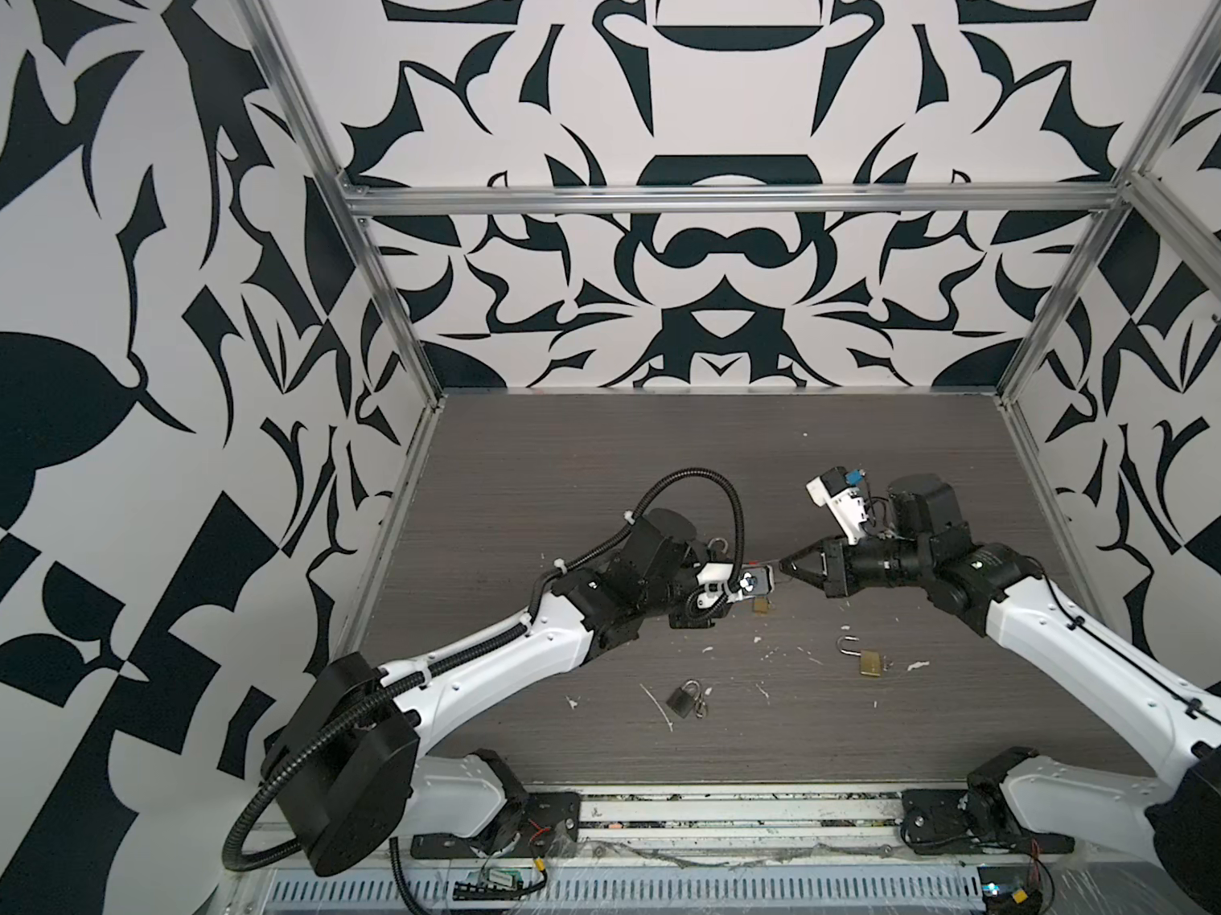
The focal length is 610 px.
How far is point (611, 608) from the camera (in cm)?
59.4
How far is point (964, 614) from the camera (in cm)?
59.7
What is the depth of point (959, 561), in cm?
60.1
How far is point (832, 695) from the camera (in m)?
0.86
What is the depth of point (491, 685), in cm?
49.6
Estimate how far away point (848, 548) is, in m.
0.70
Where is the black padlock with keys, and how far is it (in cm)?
(688, 700), 85.0 cm
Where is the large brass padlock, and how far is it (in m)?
(870, 662), 0.882 m
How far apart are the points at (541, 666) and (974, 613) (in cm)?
40.6
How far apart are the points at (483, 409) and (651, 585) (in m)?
0.77
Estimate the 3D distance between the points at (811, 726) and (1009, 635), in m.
0.37
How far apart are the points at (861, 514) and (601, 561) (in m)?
0.31
